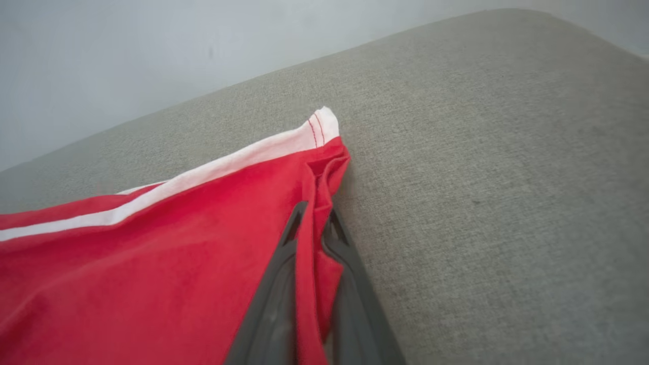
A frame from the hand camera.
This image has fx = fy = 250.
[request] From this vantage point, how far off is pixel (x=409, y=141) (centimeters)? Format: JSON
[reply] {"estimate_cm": 16.3}
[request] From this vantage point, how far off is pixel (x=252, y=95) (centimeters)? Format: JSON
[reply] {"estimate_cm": 24.4}
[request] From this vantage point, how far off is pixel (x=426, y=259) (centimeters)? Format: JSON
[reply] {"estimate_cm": 11.9}
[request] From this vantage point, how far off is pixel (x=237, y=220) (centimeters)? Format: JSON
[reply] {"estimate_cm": 14.7}
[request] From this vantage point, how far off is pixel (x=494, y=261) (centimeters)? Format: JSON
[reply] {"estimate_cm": 11.2}
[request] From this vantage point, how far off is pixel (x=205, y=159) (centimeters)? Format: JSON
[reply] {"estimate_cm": 19.5}
